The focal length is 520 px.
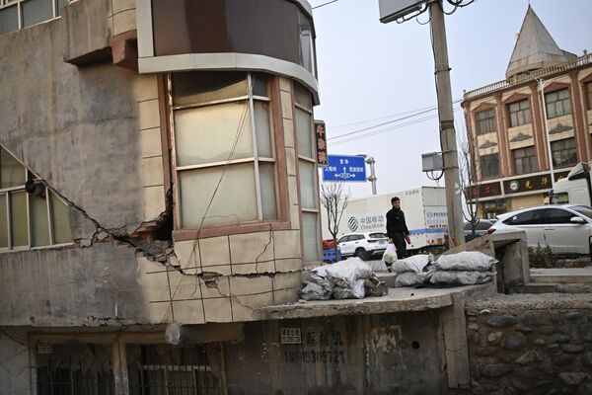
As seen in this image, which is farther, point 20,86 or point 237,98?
point 20,86

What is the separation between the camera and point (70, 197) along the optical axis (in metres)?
7.45

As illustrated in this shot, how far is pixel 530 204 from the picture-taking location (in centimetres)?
3809

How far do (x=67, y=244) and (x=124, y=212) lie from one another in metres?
1.27

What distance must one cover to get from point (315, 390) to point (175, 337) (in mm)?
1896

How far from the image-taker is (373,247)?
2628 centimetres

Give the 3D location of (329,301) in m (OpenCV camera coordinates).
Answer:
(0.40, 1.26, 6.33)

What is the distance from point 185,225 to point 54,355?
3.78 meters

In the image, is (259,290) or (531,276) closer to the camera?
(259,290)

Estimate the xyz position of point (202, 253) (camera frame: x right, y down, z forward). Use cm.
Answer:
(-116, 70, 651)

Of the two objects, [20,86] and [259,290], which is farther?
[20,86]

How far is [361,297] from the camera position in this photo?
645 cm

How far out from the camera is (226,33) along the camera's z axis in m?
6.52

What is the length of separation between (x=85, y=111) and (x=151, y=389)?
4.19 m

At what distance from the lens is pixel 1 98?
27.0 feet

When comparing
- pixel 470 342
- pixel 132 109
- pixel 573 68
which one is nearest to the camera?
pixel 470 342

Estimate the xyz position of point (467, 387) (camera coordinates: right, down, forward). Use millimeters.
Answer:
(1932, 2143, 5883)

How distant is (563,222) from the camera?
1364 centimetres

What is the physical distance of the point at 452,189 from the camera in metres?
9.32

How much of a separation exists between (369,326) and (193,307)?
220 cm

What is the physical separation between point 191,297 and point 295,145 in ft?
7.88

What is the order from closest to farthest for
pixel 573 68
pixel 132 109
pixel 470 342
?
pixel 470 342
pixel 132 109
pixel 573 68

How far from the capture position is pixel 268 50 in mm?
6734
